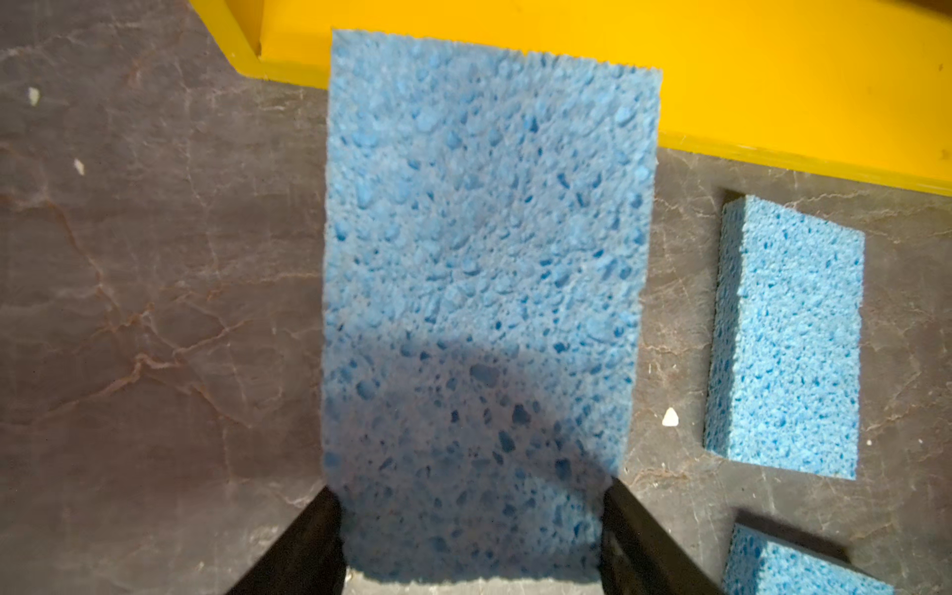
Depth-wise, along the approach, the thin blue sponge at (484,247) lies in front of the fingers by 0.4 inches.
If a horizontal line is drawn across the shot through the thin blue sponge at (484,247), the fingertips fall below it.
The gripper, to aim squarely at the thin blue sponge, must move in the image up.
